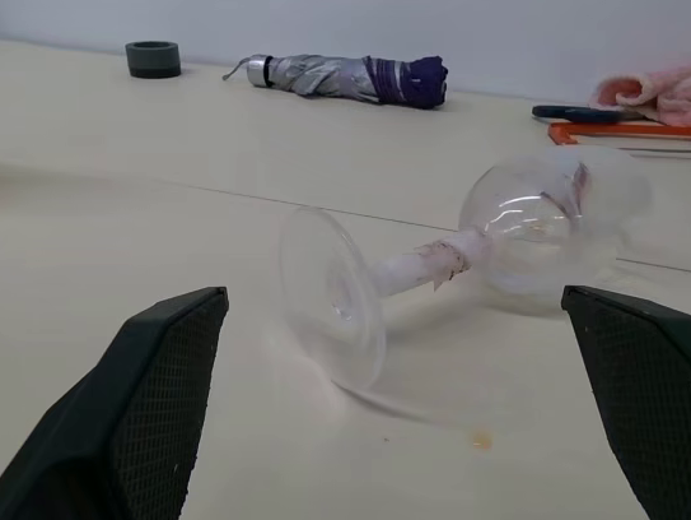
- Please determine whether point 269,70 is closer to the camera than point 468,309. Answer in JSON.
- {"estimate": false}
- Which sits further from the lens, point 644,398 or point 491,232? Answer in JSON.
- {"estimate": "point 491,232"}
- Do you think point 658,145 or point 507,173 is closer to the camera? Answer in JSON.
- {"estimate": "point 507,173"}
- What depth would a depth sensor at the camera report for point 495,242 in centimeters? Round it. Answer in JSON.
- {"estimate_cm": 25}
